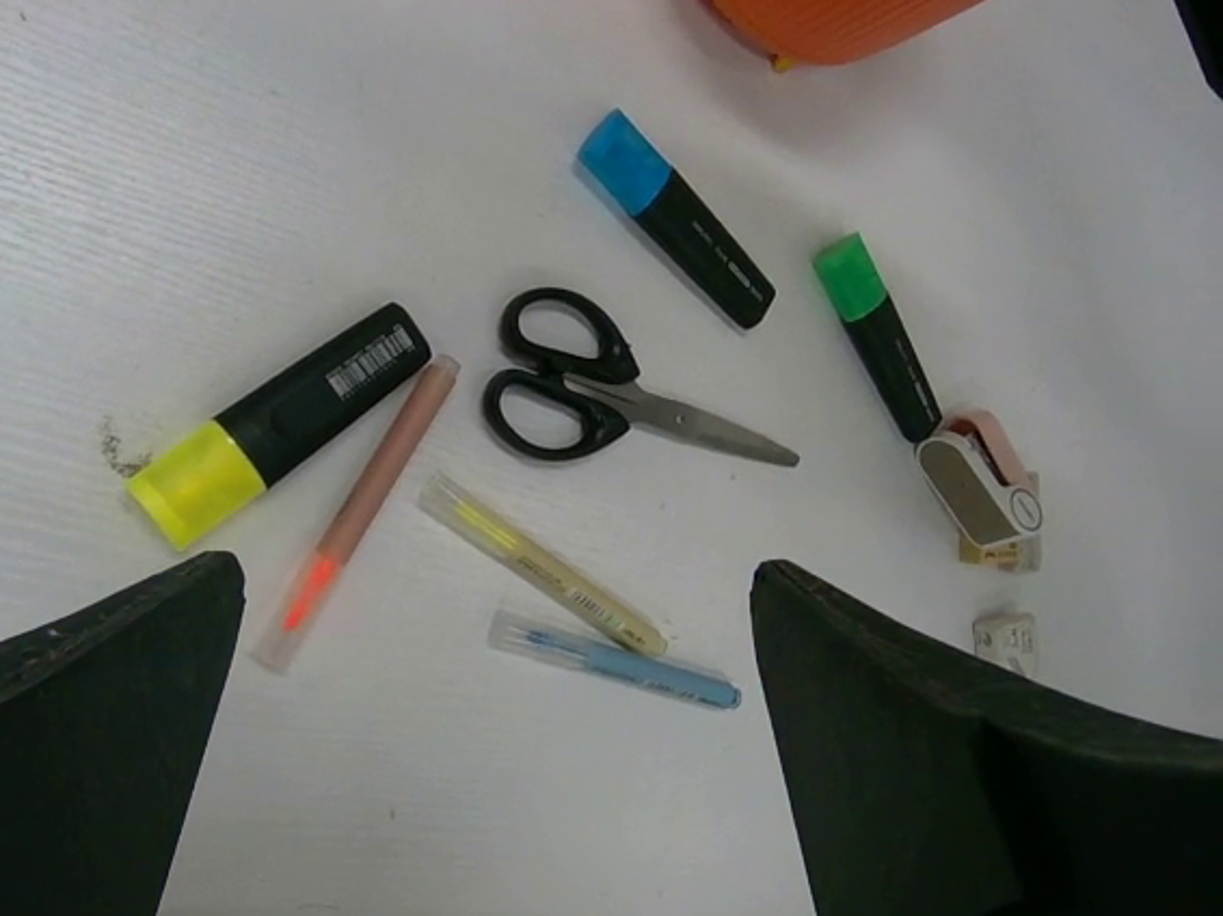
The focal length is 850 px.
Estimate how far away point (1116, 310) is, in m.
0.50
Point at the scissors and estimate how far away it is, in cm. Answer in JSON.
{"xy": [597, 387], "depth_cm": 32.8}
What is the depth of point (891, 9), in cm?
31.2
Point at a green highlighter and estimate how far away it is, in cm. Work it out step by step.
Position in the image: (845, 268)
Edge pixels: (858, 352), (905, 329)
Apparent span = √((905 − 858)² + (352 − 329)²) = 52 px
Actual span ≈ 2.4 cm
Depth = focal length × actual span / apparent span = 850 × 2.4 / 52 = 39.2 cm
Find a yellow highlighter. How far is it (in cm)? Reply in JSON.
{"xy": [491, 532], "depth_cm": 30.4}
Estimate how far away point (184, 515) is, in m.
0.25
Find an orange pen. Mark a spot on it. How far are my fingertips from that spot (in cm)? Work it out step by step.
Where the fingertips would meet: at (491, 571), depth ≈ 14.9 cm
Orange pen: at (279, 644), depth ≈ 27.6 cm
Forward = object depth − fingertip depth = 27.6 − 14.9 = 12.7 cm
Right of the fingertips ≈ -7.4 cm
Down from the fingertips ≈ 3.9 cm
Distance = √(forward² + right² + down²) = √(12.7² + (-7.4)² + 3.9²) = 15.2 cm
